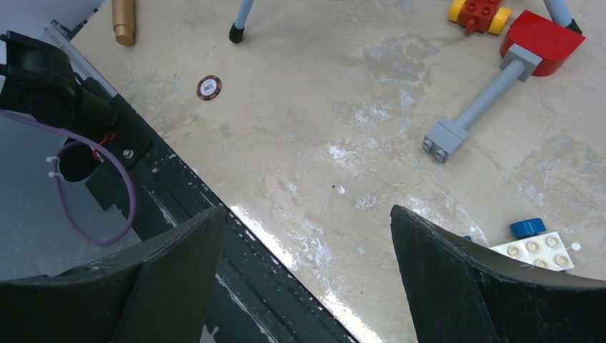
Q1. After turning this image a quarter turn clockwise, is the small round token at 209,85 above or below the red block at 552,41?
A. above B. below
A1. A. above

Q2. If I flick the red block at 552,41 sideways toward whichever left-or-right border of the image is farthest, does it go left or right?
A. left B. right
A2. A. left

